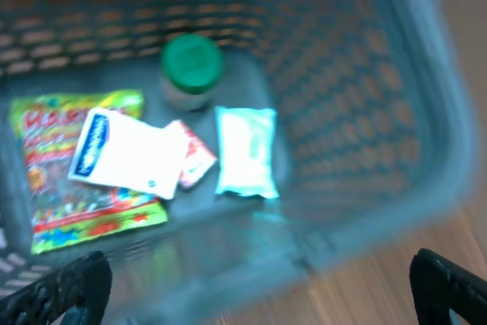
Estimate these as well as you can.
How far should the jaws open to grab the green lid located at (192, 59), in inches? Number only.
2.6
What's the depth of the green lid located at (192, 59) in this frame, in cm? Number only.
33.3
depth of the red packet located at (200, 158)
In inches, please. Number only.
14.7
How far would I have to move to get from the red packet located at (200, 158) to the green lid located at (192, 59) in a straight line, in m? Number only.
0.120
